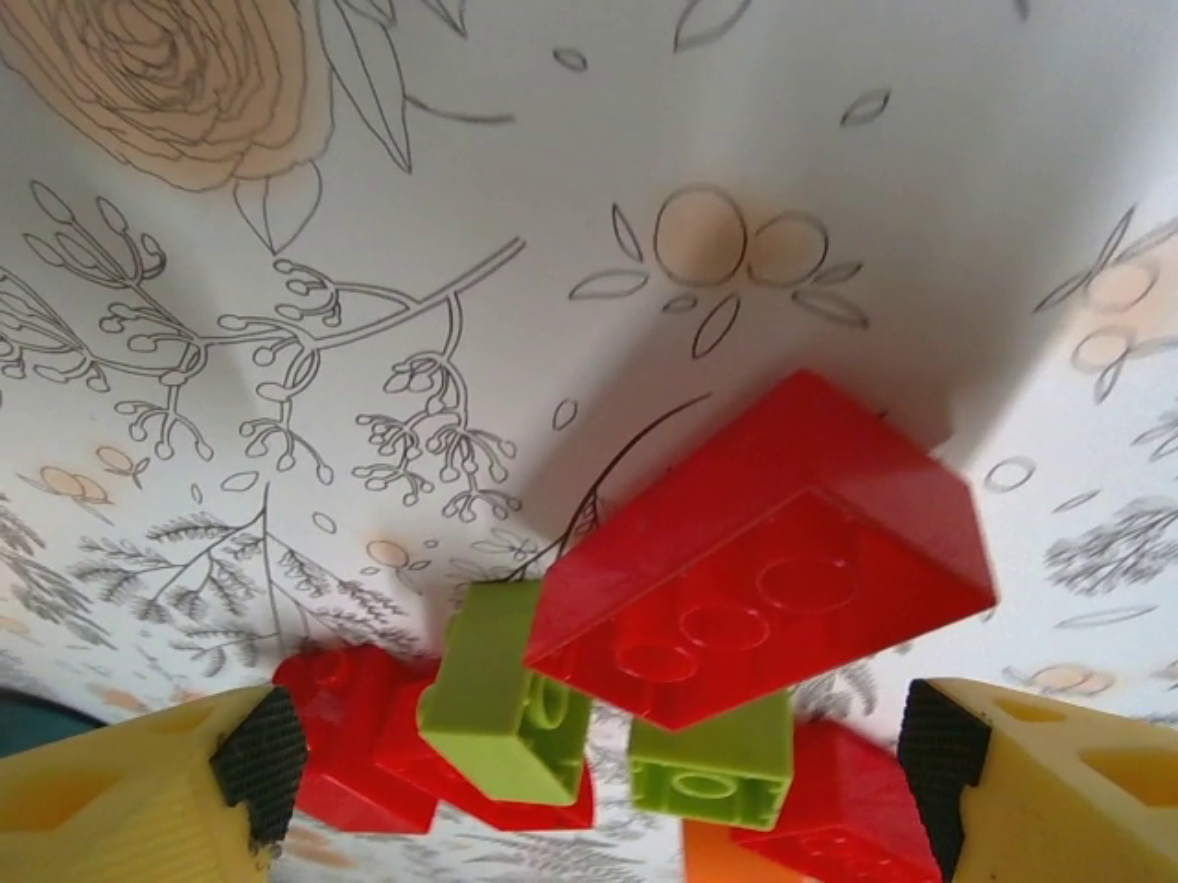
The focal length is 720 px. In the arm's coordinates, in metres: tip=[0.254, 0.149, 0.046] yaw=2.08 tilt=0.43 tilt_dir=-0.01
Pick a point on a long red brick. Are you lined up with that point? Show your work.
Long red brick: at (764, 552)
Going straight down, the gripper lands at: (624, 614)
Offset right in the image ≈ 0.017 m
Offset up in the image ≈ 0.019 m
Image right, in the arm's axes = (cos(yaw), sin(yaw)) = (cos(2.08), sin(2.08)) = (-0.487, 0.873)
Image up, in the arm's axes = (-sin(yaw), cos(yaw)) = (-0.873, -0.487)
Move = offset right × image right + offset up × image up = 0.017 × (-0.487, 0.873) + 0.019 × (-0.873, -0.487) = (-0.025, 0.006) m
Target = tip + move = (0.254, 0.149) + (-0.025, 0.006) = (0.229, 0.155) m
Length of the move = √((-0.025)² + 0.006²) = 0.026 m
Lined up (within 0.02 m)? 0.026 ≥ 0.02, so no
